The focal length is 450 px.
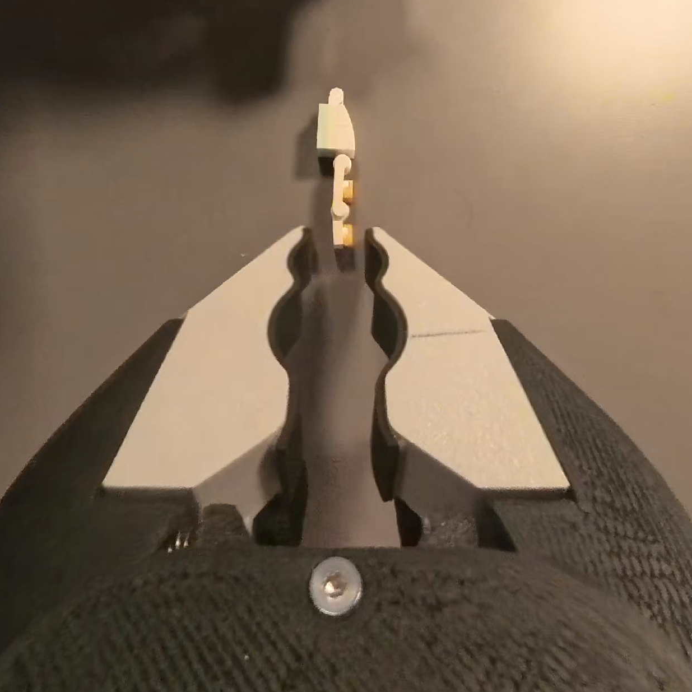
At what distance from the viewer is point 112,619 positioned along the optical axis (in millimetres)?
53

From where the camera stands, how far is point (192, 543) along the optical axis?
0.225 feet

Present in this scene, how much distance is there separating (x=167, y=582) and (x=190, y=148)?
0.459ft

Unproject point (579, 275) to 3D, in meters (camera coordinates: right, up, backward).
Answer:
(0.080, 0.025, -0.153)

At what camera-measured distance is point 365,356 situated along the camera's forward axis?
15.5 centimetres

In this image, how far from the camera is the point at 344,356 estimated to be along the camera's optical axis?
155 mm

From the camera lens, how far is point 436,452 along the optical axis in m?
0.07

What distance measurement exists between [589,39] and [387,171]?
0.09 m

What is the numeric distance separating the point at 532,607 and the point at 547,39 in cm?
17.6

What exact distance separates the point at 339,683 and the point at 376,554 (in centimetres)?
1.2

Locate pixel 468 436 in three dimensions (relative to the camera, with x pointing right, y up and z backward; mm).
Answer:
(19, -13, -75)

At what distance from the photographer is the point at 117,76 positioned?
149mm

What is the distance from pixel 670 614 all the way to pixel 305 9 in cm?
18.6

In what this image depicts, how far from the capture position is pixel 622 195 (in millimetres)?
152

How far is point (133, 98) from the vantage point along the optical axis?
149mm

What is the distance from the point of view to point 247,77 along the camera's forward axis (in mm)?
149

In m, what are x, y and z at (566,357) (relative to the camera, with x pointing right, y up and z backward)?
(0.074, -0.002, -0.155)
